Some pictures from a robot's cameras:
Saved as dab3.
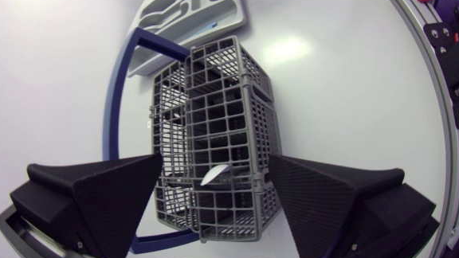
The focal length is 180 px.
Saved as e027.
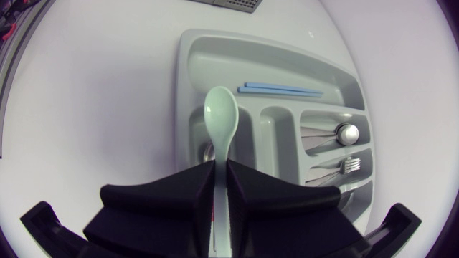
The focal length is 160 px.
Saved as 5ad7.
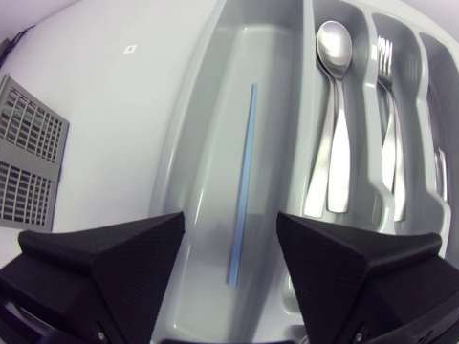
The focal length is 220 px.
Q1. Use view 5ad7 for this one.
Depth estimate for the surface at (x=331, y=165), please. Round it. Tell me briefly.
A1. 16 cm from the camera.

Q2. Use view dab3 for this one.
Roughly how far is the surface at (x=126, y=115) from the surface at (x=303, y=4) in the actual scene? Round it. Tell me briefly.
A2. I'd say 57 cm.

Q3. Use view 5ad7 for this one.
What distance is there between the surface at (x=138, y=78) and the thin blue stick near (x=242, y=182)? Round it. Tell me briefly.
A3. Best guess: 17 cm.

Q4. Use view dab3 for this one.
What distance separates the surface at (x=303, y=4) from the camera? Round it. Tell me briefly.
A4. I'd say 26 cm.

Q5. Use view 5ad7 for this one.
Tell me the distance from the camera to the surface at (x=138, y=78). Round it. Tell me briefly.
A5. Looks like 22 cm.

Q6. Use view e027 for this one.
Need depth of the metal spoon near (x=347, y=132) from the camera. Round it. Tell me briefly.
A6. I'd estimate 25 cm.

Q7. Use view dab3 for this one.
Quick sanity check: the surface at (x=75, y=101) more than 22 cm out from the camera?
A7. yes

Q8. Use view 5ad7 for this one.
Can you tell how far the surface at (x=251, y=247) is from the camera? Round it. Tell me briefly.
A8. Close to 16 cm.

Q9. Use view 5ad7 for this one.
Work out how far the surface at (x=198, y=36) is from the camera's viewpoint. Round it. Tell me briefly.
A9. Roughly 23 cm from the viewpoint.

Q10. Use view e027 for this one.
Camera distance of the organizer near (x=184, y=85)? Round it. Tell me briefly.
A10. About 14 cm from the camera.

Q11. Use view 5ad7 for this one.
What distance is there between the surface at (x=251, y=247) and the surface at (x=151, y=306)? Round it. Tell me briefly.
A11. Somewhere around 10 cm.

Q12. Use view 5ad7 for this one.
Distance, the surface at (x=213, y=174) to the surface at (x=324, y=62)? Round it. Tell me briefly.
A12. approx 15 cm

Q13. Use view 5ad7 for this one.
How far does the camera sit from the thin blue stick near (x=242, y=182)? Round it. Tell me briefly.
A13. It's 17 cm away.

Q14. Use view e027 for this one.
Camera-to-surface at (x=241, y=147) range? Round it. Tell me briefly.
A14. That's 16 cm.

